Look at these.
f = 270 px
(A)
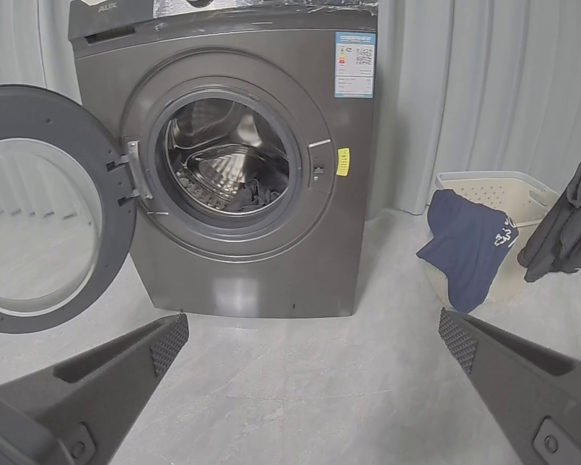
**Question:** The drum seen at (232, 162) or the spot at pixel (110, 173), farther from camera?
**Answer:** the drum seen at (232, 162)

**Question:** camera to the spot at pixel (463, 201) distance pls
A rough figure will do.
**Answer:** roughly 57 centimetres

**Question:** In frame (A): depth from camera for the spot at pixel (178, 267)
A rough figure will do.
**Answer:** roughly 67 centimetres

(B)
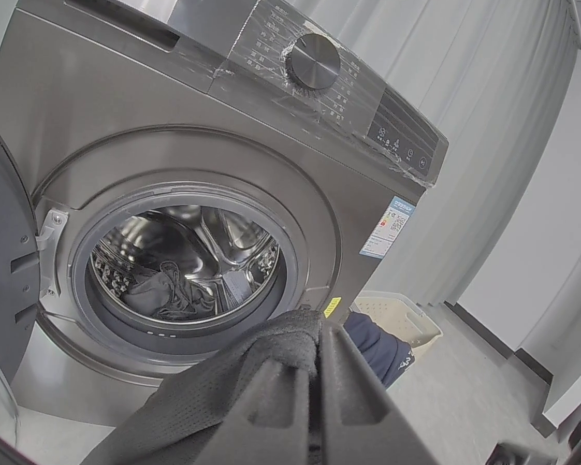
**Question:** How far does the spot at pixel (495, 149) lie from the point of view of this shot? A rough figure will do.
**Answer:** roughly 132 centimetres

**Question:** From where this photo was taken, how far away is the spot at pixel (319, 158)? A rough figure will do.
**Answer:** roughly 31 centimetres

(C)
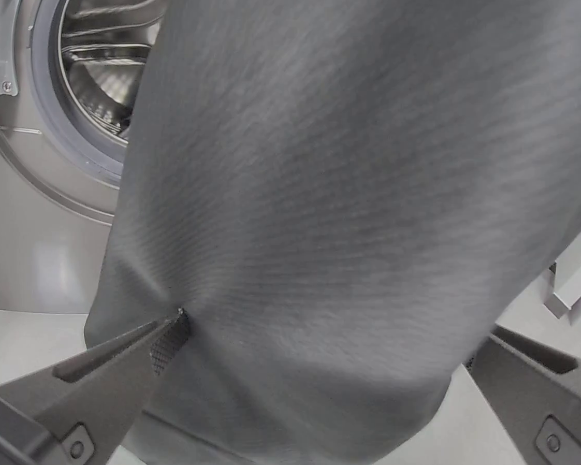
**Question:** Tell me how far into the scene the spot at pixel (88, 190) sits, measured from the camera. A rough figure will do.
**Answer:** roughly 29 centimetres

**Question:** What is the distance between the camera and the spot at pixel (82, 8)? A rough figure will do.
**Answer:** roughly 31 centimetres

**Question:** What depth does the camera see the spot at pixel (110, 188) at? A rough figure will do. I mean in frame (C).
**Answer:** roughly 30 centimetres

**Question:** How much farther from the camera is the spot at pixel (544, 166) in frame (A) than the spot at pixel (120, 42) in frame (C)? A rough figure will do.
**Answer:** 61 centimetres

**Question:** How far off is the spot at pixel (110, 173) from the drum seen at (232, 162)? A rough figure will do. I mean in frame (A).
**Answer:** roughly 42 centimetres

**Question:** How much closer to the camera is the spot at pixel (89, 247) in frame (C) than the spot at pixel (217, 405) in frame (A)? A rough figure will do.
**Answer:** 25 centimetres

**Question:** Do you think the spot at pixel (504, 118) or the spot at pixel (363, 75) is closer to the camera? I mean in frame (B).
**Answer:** the spot at pixel (363, 75)

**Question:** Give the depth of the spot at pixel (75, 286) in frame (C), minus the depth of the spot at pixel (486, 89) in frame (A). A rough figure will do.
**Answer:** -47 centimetres

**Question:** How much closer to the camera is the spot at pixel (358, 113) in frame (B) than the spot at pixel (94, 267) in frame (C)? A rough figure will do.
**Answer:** 7 centimetres

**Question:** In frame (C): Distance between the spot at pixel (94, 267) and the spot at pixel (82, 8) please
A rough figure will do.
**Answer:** roughly 46 centimetres

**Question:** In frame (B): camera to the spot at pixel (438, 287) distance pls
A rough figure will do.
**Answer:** roughly 190 centimetres

